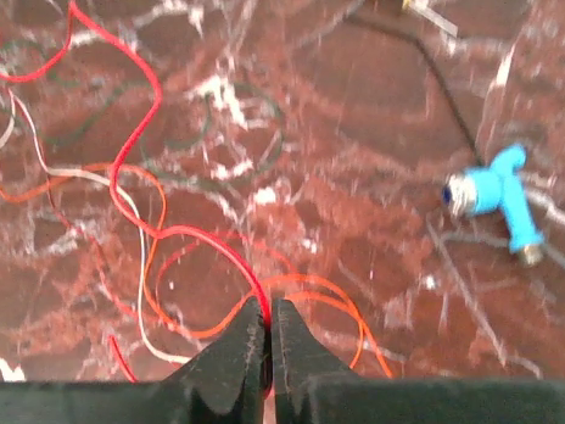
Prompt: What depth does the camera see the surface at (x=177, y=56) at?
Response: 20.6 inches

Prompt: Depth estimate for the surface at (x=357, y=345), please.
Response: 16.1 inches

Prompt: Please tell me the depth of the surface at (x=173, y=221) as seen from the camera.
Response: 18.2 inches

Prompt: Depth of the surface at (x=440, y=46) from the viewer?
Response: 19.6 inches

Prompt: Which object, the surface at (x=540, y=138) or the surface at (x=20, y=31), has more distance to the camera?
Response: the surface at (x=20, y=31)

